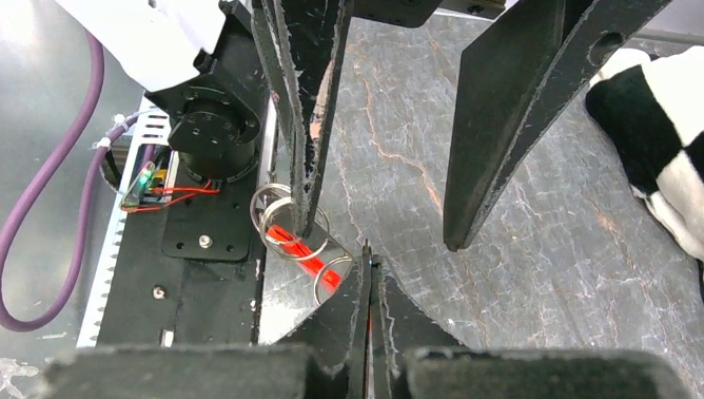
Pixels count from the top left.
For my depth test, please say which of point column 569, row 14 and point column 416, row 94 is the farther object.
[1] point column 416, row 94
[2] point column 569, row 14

1

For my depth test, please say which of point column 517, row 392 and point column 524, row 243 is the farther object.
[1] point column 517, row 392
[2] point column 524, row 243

2

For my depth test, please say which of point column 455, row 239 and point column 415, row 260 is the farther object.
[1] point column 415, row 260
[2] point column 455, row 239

1

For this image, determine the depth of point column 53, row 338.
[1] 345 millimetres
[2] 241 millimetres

1

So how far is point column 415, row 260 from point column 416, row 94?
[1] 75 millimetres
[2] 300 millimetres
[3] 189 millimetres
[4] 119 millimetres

3

